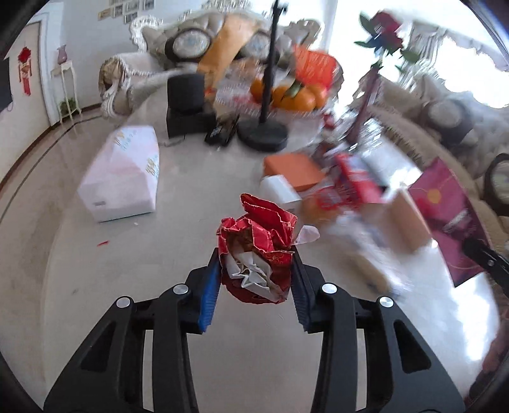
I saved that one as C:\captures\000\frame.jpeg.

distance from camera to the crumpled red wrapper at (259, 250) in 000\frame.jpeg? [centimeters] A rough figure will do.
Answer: 10
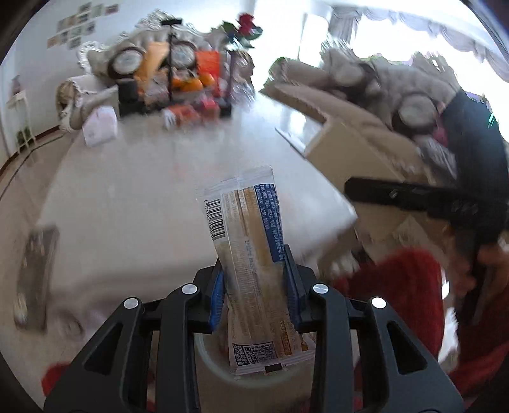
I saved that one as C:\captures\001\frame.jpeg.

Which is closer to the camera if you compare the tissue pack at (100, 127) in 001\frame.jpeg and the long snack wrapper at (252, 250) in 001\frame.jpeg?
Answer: long snack wrapper
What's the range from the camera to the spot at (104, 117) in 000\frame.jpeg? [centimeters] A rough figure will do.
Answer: 93
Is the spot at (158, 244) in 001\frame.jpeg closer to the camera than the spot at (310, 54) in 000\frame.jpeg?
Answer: yep
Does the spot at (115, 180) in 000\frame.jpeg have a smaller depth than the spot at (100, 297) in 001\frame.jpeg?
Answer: nope
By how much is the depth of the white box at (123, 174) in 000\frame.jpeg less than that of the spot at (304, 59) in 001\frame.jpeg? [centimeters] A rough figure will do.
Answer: 233
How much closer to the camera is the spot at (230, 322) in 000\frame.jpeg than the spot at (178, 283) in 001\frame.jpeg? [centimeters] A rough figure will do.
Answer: 3
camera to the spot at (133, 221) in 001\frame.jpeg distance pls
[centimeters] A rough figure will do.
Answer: 21
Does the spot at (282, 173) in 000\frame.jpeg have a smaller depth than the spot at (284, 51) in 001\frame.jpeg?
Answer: yep
